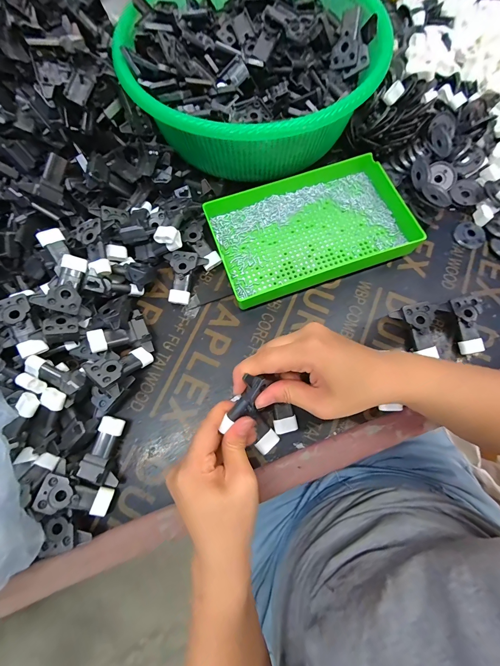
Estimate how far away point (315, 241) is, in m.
0.35
